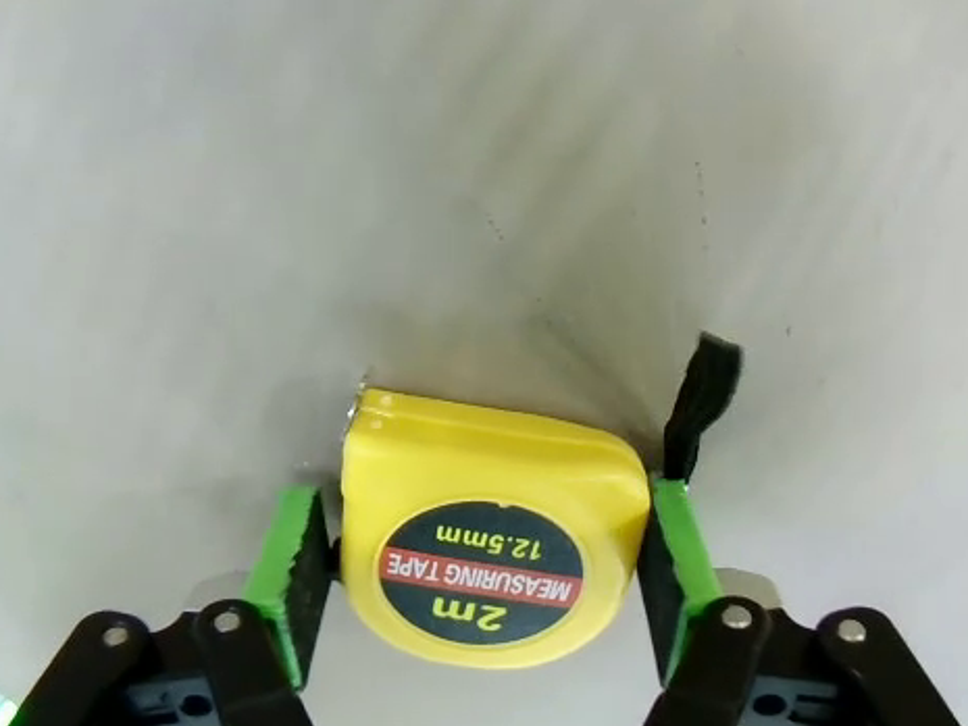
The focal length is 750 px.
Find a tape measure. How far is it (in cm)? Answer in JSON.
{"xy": [492, 523], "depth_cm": 13.1}
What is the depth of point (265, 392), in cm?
14.7
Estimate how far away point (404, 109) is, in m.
0.125
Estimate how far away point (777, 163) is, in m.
0.127
